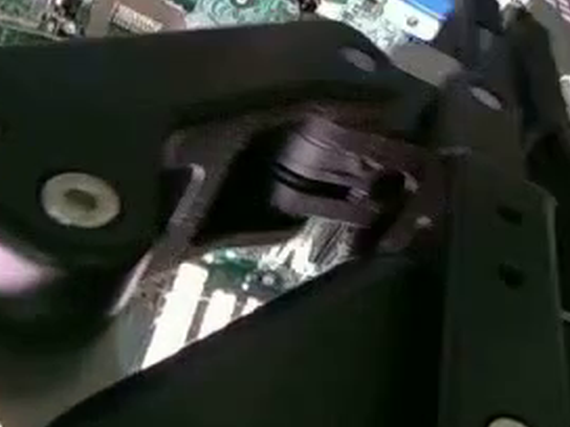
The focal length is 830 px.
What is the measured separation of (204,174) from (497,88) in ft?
0.161

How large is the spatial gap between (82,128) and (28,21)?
34.3 centimetres

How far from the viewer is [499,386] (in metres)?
0.071

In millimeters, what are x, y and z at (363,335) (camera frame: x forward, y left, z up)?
(80, -8, -11)

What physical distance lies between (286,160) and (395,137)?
1.5 centimetres

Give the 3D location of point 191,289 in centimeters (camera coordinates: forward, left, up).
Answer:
(47.7, 4.9, -4.0)

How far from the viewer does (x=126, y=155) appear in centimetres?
8.2

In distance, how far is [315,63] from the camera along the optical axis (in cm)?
10.7

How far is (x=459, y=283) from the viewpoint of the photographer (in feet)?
0.260

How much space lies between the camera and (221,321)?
47.0cm

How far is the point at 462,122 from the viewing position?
10.9 cm

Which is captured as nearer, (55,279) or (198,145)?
(55,279)

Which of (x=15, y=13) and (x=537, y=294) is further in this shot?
(x=15, y=13)

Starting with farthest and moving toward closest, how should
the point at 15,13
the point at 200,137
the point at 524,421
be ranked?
the point at 15,13
the point at 200,137
the point at 524,421

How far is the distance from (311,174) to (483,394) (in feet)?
0.162

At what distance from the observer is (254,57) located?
0.339 feet

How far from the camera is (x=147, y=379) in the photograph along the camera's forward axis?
70mm

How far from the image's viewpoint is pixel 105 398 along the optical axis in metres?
0.068

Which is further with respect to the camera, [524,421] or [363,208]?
[363,208]

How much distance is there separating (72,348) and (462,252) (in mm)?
37

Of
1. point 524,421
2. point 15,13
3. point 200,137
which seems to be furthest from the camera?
point 15,13

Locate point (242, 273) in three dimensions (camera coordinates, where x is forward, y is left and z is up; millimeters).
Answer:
(496, 23, -33)

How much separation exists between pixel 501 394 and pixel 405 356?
1.2 centimetres
